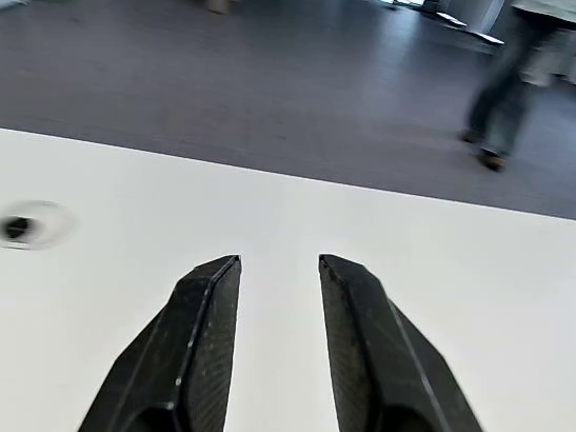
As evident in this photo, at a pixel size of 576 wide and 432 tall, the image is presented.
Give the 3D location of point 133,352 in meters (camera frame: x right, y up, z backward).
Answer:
(-0.029, -0.025, -0.057)

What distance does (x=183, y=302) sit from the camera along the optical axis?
0.07 metres

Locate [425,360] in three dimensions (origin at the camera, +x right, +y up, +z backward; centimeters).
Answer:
(2.6, -2.7, -5.8)

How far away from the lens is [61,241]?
0.27m

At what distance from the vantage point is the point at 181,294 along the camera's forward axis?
68 millimetres

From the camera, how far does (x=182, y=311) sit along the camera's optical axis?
0.208 ft

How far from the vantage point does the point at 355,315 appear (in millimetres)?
63

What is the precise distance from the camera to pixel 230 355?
0.262ft

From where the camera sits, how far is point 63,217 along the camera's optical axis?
29.1 centimetres

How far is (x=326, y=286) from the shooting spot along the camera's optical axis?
0.283ft

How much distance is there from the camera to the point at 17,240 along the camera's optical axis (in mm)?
267
